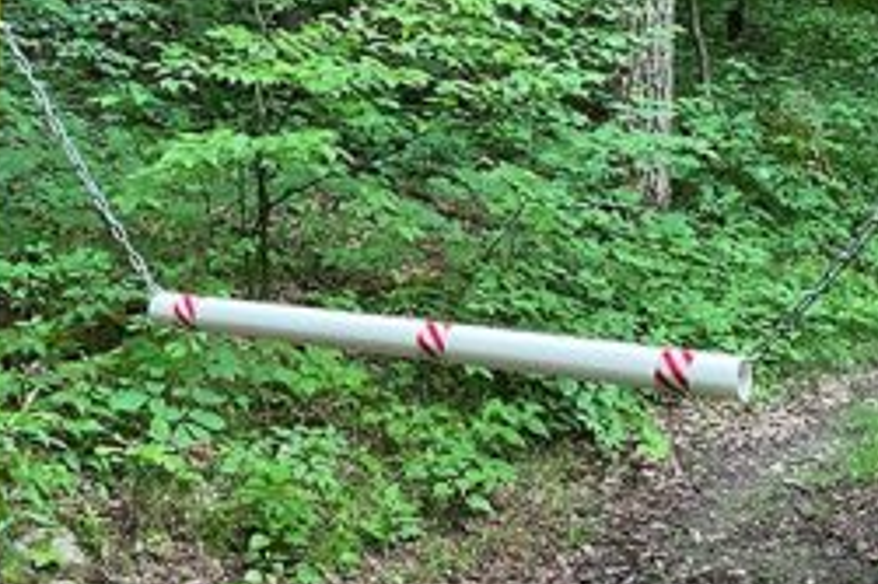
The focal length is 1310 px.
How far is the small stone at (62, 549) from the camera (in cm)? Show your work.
Edge pixels: (30, 555), (87, 555)
True size ≈ 20.2 cm
Size in the image = 87 - 30 = 57 px
Distance = focal length * true size / size in the image = 1310 * 20.2 / 57 = 464.2 cm
